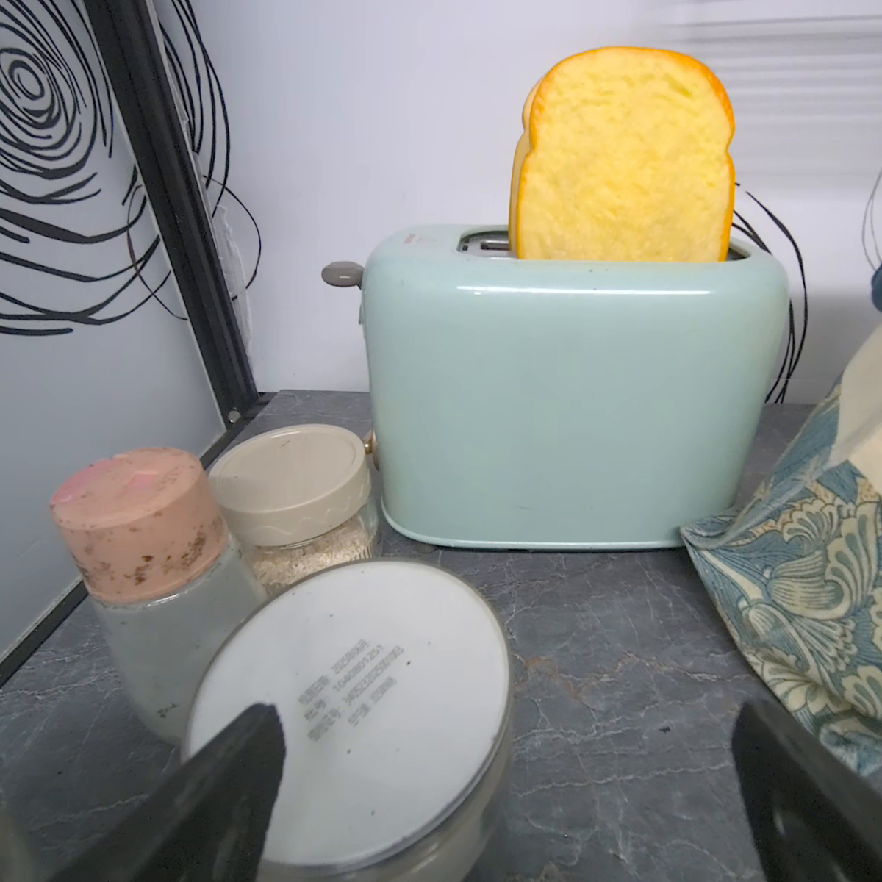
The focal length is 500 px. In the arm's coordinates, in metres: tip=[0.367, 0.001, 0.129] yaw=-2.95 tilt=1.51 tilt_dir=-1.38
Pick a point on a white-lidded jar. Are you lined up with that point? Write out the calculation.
White-lidded jar: pixel (375, 653)
Spot straight below the gripper: below the image
Offset right in the image ≈ -0.037 m
Offset up in the image ≈ 0.037 m
Image right, in the arm's axes = (cos(yaw), sin(yaw)) = (cos(-2.95), sin(-2.95)) = (-0.982, -0.190)
Image up, in the arm's axes = (-sin(yaw), cos(yaw)) = (0.190, -0.982)
Move = offset right × image right + offset up × image up = -0.037 × (-0.982, -0.190) + 0.037 × (0.190, -0.982) = (0.043, -0.029) m
Goal = tip + move = (0.367, 0.001) + (0.043, -0.029) = (0.410, -0.028) m
Distance to move = √(0.043² + (-0.029)²) = 0.052 m
Lined up (within 0.02 m)? 0.052 ≥ 0.02, so no
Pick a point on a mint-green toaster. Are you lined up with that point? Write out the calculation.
Mint-green toaster: pixel (567, 384)
Spot straight below the gripper: below the image
Offset right in the image ≈ 0.031 m
Offset up in the image ≈ 0.167 m
Image right, in the arm's axes = (cos(yaw), sin(yaw)) = (cos(-2.95), sin(-2.95)) = (-0.982, -0.190)
Image up, in the arm's axes = (-sin(yaw), cos(yaw)) = (0.190, -0.982)
Move = offset right × image right + offset up × image up = 0.031 × (-0.982, -0.190) + 0.167 × (0.190, -0.982) = (0.001, -0.170) m
Goal = tip + move = (0.367, 0.001) + (0.001, -0.170) = (0.368, -0.169) m
Distance to move = √(0.001² + (-0.170)²) = 0.170 m
Lined up (within 0.02 m)? 0.170 ≥ 0.02, so no
